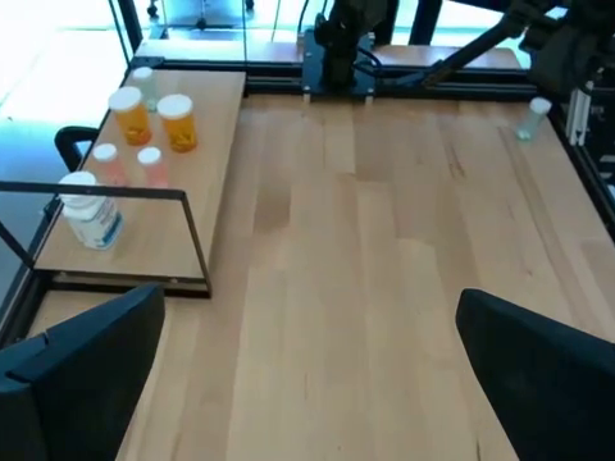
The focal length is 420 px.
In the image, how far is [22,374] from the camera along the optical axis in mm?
58

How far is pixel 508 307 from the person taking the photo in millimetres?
91

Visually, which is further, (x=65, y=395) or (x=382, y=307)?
(x=382, y=307)

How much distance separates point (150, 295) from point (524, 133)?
0.722 metres

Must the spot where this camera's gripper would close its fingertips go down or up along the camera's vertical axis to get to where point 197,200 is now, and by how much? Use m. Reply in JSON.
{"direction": "up", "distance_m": 0.058}

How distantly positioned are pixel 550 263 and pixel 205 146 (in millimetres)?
476

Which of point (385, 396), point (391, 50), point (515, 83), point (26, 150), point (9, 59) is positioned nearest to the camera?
point (385, 396)

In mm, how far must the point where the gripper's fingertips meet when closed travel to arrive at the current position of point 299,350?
361

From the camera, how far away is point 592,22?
47.2 centimetres

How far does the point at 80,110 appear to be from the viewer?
194.1 centimetres

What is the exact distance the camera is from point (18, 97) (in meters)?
1.983

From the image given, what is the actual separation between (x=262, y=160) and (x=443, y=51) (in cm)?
45.7

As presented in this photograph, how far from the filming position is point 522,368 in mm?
85

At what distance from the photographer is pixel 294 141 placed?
25.94 inches

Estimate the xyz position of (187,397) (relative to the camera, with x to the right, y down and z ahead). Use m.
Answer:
(-0.123, 0.171, 0.413)

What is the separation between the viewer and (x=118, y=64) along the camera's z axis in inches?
86.10

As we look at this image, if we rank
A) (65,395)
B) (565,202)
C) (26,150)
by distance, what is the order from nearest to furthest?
(65,395) → (565,202) → (26,150)

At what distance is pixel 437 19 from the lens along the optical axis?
1.477 metres

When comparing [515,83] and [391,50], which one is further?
[391,50]

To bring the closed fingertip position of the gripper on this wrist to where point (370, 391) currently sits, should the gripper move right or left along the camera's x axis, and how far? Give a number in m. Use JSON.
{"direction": "right", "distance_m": 0.063}

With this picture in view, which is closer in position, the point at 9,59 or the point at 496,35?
the point at 496,35

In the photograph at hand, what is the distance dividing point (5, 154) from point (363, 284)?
1923 mm

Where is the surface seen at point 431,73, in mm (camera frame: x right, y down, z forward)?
(203, -260, 705)

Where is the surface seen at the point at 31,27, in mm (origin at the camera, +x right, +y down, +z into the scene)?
(-1695, -1248, 2399)

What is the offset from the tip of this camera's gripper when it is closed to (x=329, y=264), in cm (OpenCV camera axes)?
(2.5, 2.2, 41.2)

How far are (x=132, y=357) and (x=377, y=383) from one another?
1.281ft

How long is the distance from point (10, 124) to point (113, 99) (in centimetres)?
179.8
